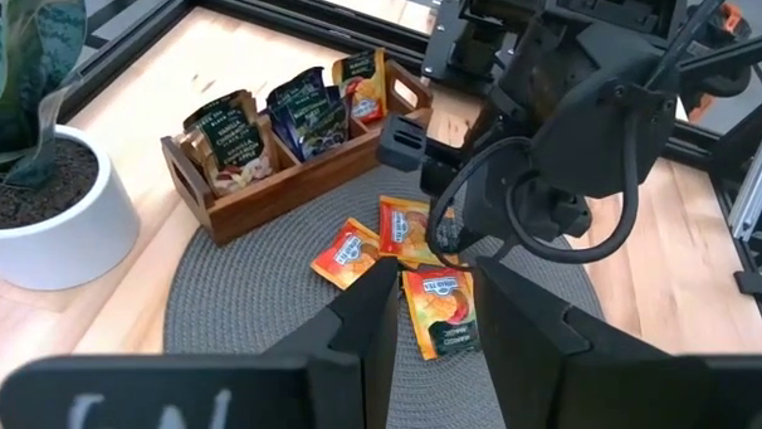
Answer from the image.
> Is the target, the wooden tray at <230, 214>, left or right of where the fingers are?
Confirmed: left.
> From the tips of the fingers, how far forward along the approach axis is the orange-yellow tea sachet at <438, 288>?
210mm in the pointing direction.
> Give the along-axis distance from the fingertip plane to the wooden tray.
About 196mm, forward only.
> What is the up/down distance the TCP must travel in the tool frame to align with the orange-yellow tea sachet at <438, 288>?
The orange-yellow tea sachet at <438, 288> is 132mm down.
